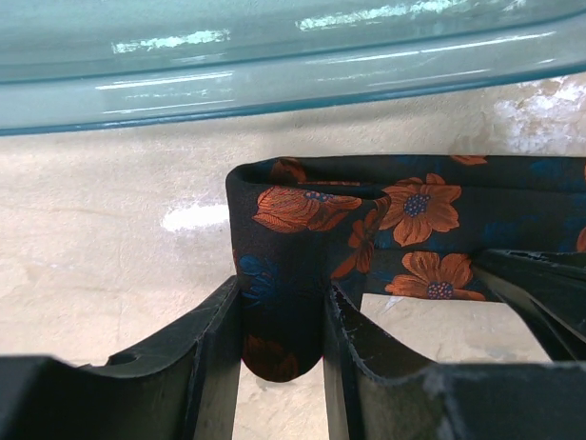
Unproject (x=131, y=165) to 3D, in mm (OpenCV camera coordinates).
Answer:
(-77, -26, 179)

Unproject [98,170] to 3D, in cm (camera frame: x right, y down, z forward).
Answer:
(-9.4, -2.4, 18.0)

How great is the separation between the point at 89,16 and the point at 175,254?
112 millimetres

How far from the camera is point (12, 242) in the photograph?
194mm

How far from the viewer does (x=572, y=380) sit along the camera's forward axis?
1.23 inches

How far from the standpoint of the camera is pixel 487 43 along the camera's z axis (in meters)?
0.09

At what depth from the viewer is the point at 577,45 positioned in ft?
0.29

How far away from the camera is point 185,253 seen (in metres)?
0.19

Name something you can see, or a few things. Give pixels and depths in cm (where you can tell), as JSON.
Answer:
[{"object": "marbled tabletop", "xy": [107, 280], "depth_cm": 19.9}, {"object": "translucent teal lid", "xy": [279, 80], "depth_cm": 9.3}, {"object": "black floral tie", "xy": [375, 218]}]

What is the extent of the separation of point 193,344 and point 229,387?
0.127 feet

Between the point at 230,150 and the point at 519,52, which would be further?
the point at 230,150

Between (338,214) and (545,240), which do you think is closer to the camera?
(338,214)

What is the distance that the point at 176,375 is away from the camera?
0.07 metres

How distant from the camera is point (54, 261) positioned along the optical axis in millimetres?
196

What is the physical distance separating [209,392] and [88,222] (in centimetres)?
13.7

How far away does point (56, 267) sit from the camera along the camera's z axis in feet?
0.65

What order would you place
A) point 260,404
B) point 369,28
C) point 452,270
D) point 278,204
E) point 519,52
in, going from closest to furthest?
1. point 519,52
2. point 278,204
3. point 369,28
4. point 452,270
5. point 260,404

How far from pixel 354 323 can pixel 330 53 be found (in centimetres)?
6.9
